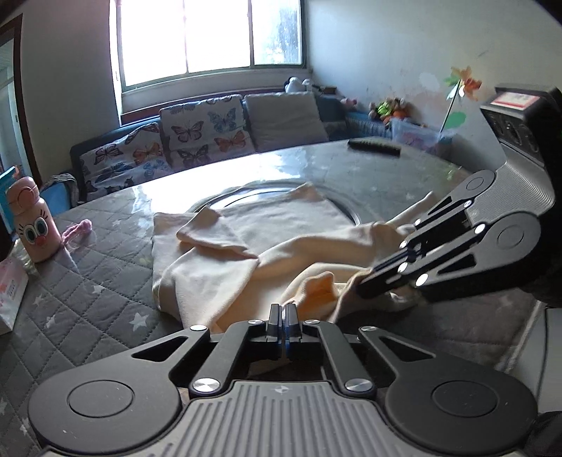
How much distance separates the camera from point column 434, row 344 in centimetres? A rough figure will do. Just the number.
21
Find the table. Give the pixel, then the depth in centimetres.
column 105, row 281, 29 cm
